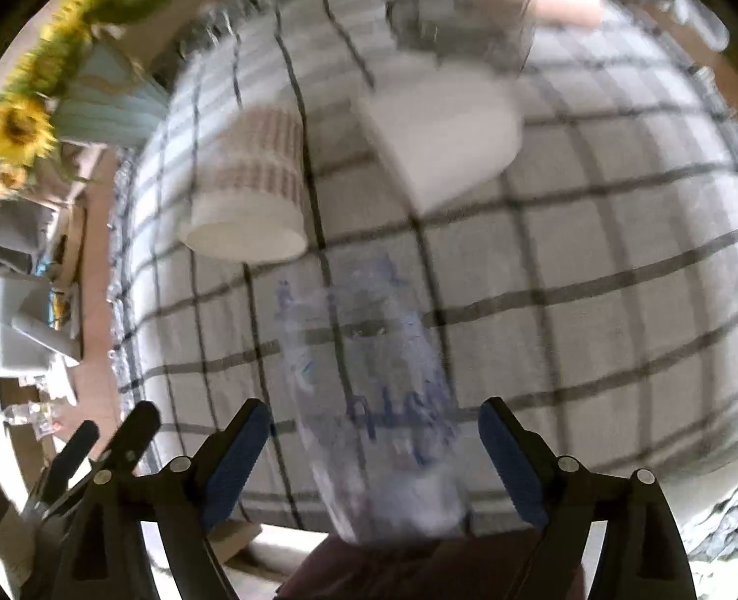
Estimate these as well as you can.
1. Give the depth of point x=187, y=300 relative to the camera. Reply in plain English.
Point x=187, y=300 sits about 22.4 centimetres away.
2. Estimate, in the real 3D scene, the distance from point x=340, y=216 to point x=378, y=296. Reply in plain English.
Somewhere around 5.6 centimetres.
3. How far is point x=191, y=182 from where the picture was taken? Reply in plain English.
The camera is 23.9 centimetres from point x=191, y=182.
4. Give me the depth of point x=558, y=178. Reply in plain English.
That's 14.1 centimetres.
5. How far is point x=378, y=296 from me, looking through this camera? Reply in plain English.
17.0 centimetres or so.
